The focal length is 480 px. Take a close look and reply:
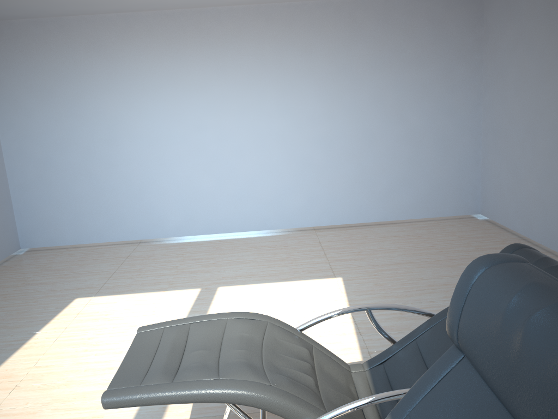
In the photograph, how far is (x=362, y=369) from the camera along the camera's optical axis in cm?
246

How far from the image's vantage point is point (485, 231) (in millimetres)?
5991

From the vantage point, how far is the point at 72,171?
6340 mm

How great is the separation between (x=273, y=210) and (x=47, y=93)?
3.25m

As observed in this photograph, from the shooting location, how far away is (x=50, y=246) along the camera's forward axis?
6.54 m

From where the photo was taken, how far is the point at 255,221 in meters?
6.58

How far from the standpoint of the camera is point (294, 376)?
6.71 feet

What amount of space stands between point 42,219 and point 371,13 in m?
5.05

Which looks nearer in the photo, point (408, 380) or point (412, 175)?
point (408, 380)

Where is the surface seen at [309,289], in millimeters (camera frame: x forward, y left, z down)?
(4532, -284, 749)

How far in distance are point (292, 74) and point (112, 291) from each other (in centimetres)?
342

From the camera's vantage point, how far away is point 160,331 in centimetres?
231

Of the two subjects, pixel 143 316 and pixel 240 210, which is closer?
pixel 143 316

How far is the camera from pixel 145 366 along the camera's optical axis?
2.03 m

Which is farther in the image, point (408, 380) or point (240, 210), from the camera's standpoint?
point (240, 210)

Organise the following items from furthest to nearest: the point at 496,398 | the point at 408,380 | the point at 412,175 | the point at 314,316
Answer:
the point at 412,175, the point at 314,316, the point at 408,380, the point at 496,398

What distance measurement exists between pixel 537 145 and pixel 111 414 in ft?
15.8

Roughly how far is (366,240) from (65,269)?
11.8ft

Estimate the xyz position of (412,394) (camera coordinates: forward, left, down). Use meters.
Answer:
(1.43, -0.40, 0.55)

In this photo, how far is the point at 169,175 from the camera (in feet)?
21.0

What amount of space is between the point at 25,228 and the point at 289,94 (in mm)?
3950

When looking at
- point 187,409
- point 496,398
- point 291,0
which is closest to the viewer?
point 496,398

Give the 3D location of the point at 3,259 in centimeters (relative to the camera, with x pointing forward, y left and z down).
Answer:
(609, 347, 63)
